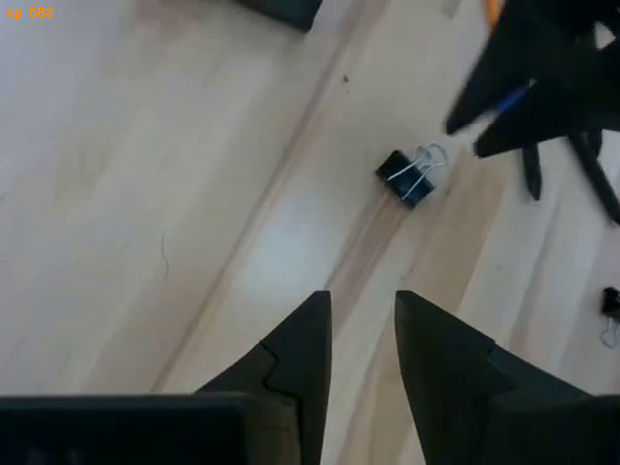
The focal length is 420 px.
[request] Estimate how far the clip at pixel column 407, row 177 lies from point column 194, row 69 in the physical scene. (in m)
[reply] Approx. 0.141 m
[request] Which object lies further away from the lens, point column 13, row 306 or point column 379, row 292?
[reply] Point column 379, row 292
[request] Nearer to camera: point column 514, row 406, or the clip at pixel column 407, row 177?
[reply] Point column 514, row 406
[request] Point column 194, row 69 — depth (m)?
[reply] Approx. 0.241 m
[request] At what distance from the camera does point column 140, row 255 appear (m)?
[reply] Approx. 0.221 m
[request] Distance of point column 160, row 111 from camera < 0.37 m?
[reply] Yes
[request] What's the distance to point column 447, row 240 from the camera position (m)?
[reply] Approx. 0.273 m
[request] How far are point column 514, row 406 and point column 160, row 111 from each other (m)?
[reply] Approx. 0.229 m
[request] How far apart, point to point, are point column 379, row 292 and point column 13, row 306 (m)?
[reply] Approx. 0.191 m
